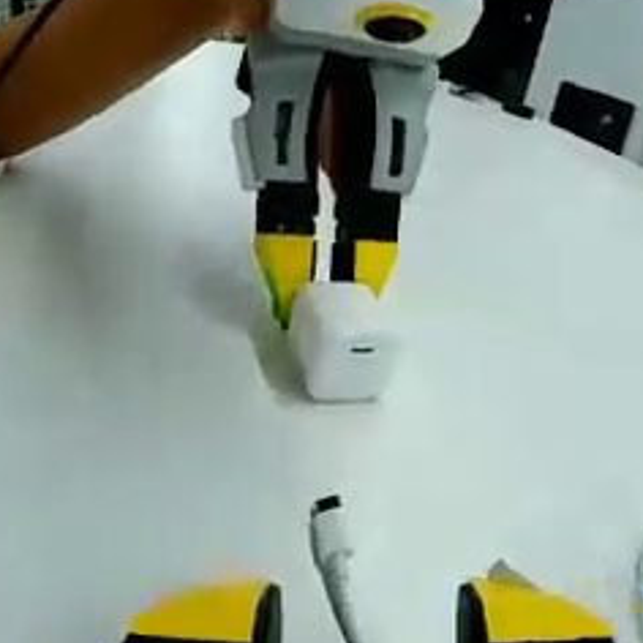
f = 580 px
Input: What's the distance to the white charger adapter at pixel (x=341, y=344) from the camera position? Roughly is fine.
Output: 21 centimetres
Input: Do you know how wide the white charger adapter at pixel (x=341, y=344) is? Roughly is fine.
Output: 4 centimetres
